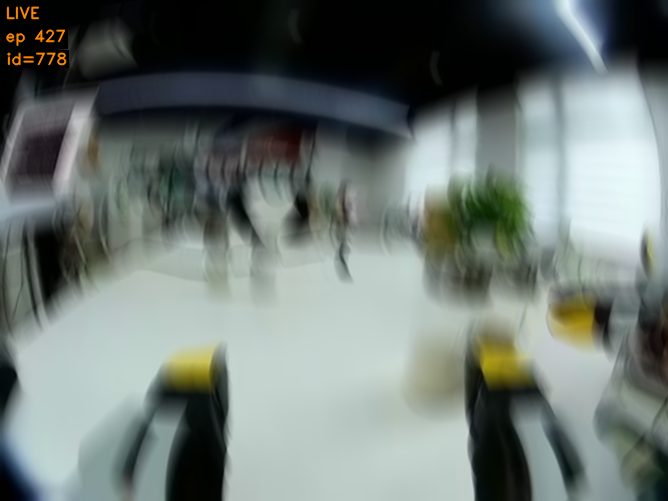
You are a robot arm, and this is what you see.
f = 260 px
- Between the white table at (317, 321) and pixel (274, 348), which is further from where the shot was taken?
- The white table at (317, 321).
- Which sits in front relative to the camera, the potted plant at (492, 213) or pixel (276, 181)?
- The potted plant at (492, 213).
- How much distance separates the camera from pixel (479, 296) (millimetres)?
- 153 millimetres.
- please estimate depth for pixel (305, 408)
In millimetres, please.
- 164 millimetres.
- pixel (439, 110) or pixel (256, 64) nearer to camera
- Pixel (256, 64).
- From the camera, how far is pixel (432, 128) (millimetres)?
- 3605 millimetres.
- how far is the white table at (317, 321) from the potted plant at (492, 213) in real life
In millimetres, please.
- 832 millimetres.
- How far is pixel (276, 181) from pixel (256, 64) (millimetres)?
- 2491 millimetres.
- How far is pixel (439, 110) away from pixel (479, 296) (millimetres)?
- 4137 millimetres.
